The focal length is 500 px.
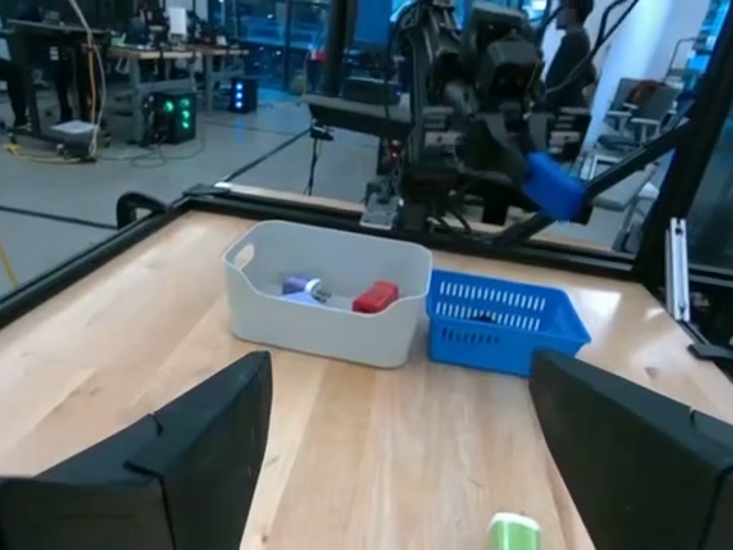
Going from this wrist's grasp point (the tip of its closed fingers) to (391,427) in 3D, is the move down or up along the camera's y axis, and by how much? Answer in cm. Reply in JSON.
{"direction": "down", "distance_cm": 10.3}

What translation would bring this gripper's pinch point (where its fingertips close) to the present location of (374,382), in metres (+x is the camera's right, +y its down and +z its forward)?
(0.000, 0.078, 0.341)

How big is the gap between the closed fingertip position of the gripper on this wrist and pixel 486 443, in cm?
32.1

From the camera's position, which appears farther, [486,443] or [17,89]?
[17,89]

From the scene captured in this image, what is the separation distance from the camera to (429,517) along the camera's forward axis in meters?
0.325

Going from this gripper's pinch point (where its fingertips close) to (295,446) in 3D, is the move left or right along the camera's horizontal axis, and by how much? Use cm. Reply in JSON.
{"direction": "left", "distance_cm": 6.0}

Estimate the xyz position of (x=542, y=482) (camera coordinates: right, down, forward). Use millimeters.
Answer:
(131, 154, 367)

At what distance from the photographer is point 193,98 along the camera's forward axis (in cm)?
455.2

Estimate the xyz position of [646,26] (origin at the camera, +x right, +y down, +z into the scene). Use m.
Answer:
(2.217, -1.965, 3.958)

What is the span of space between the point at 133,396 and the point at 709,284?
0.789 metres

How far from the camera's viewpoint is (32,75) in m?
3.685

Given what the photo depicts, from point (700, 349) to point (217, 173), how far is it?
3854mm

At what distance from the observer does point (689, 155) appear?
0.678 meters

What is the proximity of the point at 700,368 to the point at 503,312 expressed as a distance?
221 millimetres

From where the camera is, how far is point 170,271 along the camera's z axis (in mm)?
598

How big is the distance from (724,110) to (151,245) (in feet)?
2.537

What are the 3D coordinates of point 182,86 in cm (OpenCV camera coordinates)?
(-171.9, -175.8, 456.5)

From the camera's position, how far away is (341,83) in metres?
1.220

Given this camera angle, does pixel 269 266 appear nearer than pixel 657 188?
Yes

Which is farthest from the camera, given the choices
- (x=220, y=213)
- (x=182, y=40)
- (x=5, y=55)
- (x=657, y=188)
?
(x=182, y=40)

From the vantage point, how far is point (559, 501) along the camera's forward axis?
352 mm

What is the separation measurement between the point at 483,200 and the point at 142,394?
0.792 m

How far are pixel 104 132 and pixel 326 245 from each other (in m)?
4.446

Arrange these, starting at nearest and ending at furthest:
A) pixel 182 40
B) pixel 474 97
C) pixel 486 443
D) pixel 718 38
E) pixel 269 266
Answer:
pixel 486 443, pixel 474 97, pixel 269 266, pixel 718 38, pixel 182 40

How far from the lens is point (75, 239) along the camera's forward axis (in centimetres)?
257.4

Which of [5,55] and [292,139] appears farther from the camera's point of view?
[292,139]

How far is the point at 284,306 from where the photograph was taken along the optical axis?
454 mm
